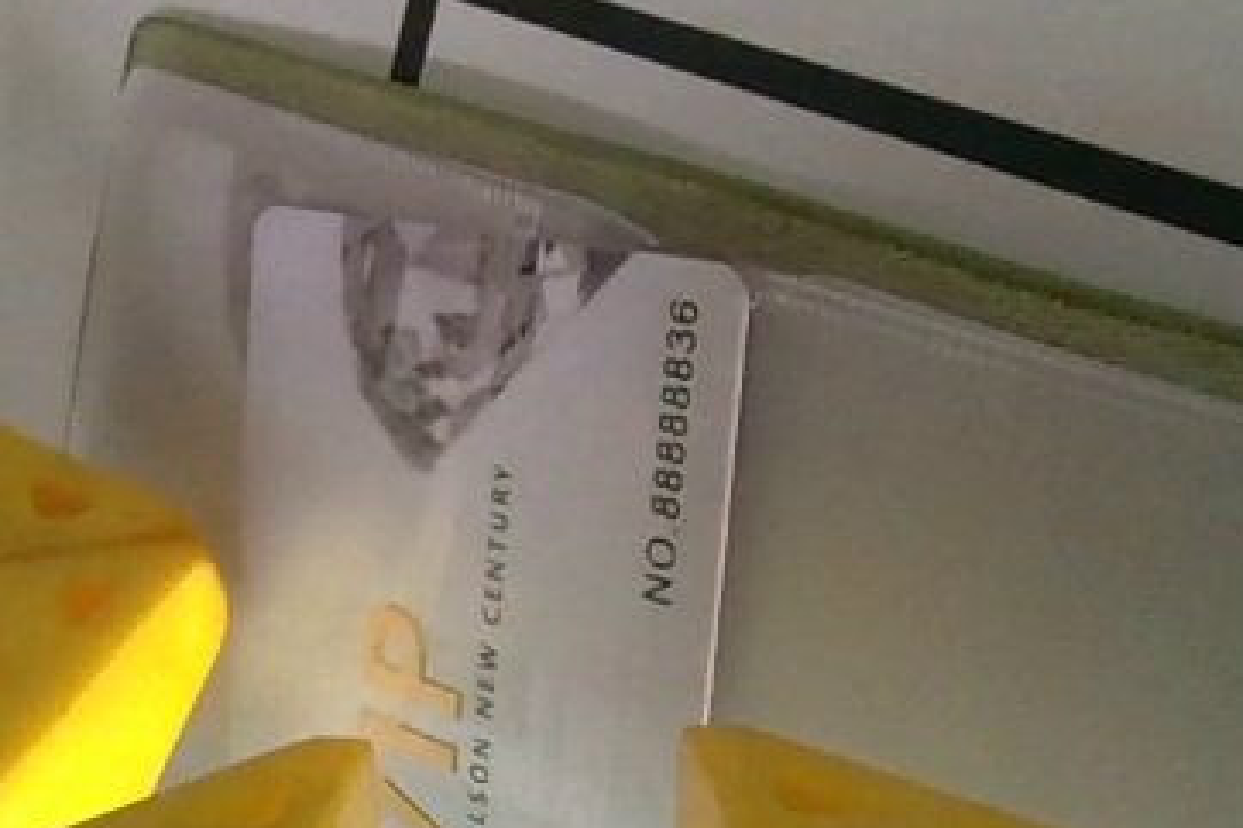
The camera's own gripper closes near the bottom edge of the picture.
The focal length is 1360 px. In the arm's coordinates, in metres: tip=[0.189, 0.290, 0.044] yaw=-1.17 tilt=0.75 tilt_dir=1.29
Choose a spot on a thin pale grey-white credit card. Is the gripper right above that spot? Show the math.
Thin pale grey-white credit card: at (489, 427)
Spot straight below the gripper: (701, 705)
Offset right in the image ≈ -0.020 m
Offset up in the image ≈ 0.023 m
Image right, in the arm's axes = (cos(yaw), sin(yaw)) = (cos(-1.17), sin(-1.17)) = (0.390, -0.921)
Image up, in the arm's axes = (-sin(yaw), cos(yaw)) = (0.921, 0.390)
Move = offset right · image right + offset up · image up = -0.020 · (0.390, -0.921) + 0.023 · (0.921, 0.390) = (0.013, 0.027) m
Goal = tip + move = (0.189, 0.290) + (0.013, 0.027) = (0.202, 0.317) m
Length of the move = √(0.013² + 0.027²) = 0.030 m
Lined up (within 0.02 m)? 0.030 ≥ 0.02, so no
